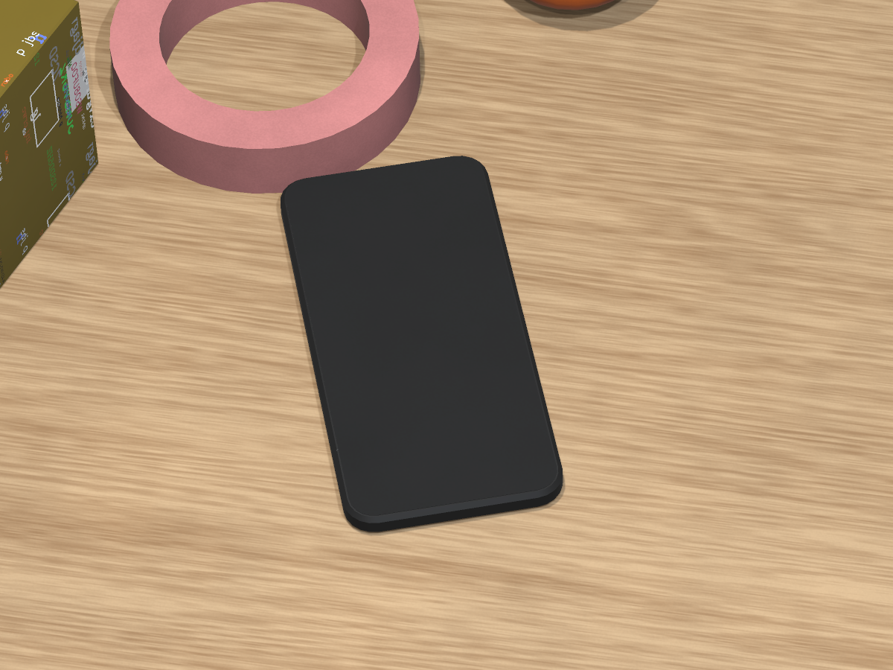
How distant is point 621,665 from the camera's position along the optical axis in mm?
1363

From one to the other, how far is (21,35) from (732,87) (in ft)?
0.87

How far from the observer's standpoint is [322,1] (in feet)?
5.07

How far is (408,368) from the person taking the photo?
1432 millimetres

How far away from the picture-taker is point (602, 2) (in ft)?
5.01

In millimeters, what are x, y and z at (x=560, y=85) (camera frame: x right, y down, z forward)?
(42, -91, 1523)

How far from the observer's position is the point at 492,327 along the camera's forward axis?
56.79 inches

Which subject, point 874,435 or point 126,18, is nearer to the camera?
point 874,435

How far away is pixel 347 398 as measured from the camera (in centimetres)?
142.4

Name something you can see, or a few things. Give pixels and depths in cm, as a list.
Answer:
- phone (419,345): 143.8 cm

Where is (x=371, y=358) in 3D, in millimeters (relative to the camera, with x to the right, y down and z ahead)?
(-26, 8, 1435)

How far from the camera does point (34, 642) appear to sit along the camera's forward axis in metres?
1.37

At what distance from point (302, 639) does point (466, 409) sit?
0.10 meters

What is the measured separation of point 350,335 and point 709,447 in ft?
0.43

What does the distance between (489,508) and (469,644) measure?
0.05 m

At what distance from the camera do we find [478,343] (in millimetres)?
1438
